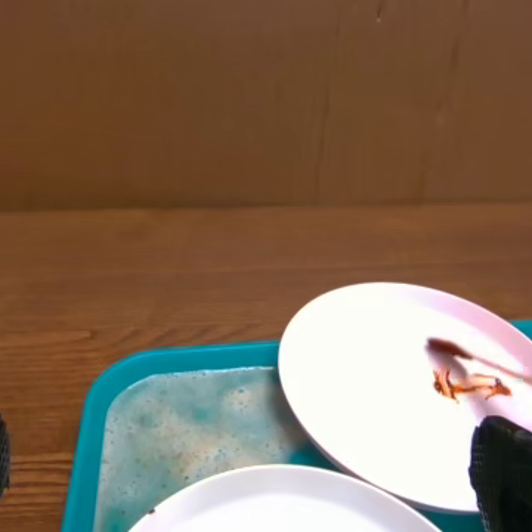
How far does the hand need to go straight ahead to be even with the white plate located at column 392, row 430? Reply in plain English.
=> About 6.1 in, forward only.
How far is the teal tray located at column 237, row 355 beyond where the jaws currently end, along the gripper axis? Reply in plain English.
=> Roughly 8.4 in ahead of the tips.
The white plate located at column 392, row 430: left or right of the hand? Reply in plain English.
=> Right, no doubt.
